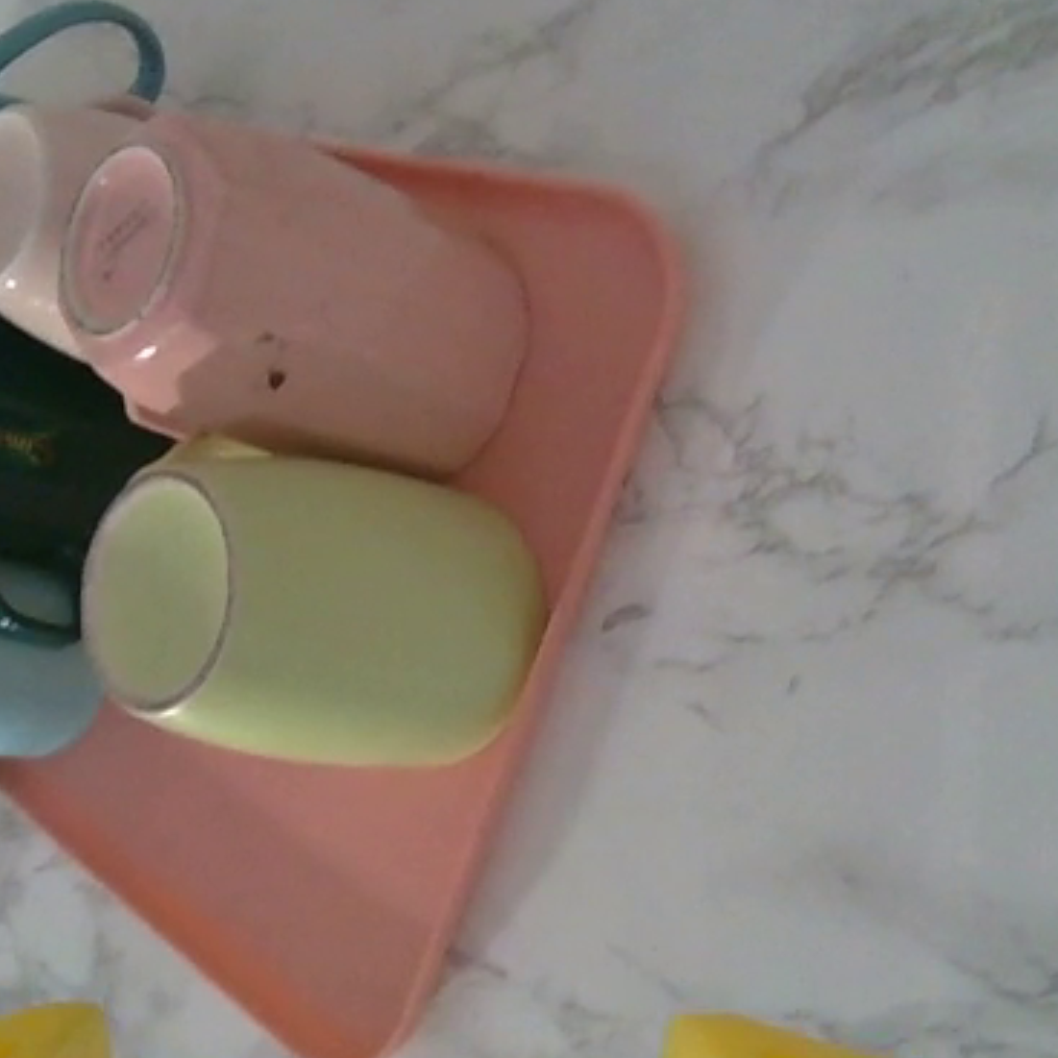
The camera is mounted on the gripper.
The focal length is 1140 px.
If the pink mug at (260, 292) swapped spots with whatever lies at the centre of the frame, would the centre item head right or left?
Left
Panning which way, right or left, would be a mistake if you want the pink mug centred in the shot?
Right
